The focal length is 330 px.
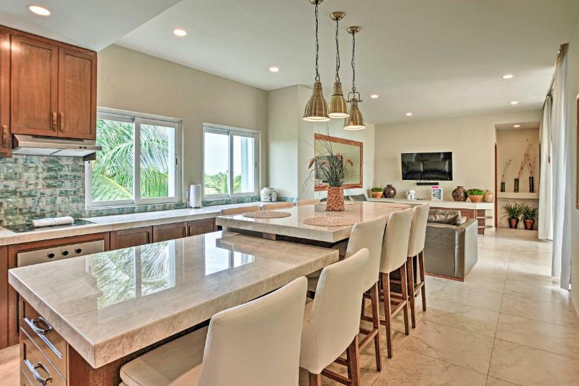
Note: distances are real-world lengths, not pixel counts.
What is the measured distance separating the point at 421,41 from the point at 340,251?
254 cm

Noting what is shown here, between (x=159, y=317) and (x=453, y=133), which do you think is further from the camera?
(x=453, y=133)

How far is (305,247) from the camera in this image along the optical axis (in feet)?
6.12

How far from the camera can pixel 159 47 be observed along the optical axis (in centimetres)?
361

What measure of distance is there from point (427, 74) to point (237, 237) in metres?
3.82

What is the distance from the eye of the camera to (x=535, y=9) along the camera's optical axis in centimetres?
274

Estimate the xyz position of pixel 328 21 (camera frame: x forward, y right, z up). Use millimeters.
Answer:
(2951, 364, 1588)

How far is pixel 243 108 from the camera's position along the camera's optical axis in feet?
16.5

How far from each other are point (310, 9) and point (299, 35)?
520 millimetres

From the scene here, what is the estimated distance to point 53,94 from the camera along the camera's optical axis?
2858 mm

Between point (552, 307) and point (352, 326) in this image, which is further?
point (552, 307)

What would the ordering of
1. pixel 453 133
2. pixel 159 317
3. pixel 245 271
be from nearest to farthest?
1. pixel 159 317
2. pixel 245 271
3. pixel 453 133

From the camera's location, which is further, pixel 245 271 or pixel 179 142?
pixel 179 142

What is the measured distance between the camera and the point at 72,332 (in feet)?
2.84

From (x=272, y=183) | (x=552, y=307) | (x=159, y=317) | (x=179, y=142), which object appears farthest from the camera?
(x=272, y=183)

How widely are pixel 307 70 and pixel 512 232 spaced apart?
626cm

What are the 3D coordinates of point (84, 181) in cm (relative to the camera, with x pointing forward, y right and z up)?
(336, -210, 13)

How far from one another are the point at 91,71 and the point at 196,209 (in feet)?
6.13

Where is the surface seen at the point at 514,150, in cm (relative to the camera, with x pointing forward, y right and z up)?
(814, 571, 108)

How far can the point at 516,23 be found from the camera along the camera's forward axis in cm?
300

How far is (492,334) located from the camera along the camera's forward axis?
2.71 m

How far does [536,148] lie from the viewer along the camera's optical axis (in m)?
7.83

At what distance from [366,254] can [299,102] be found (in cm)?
402
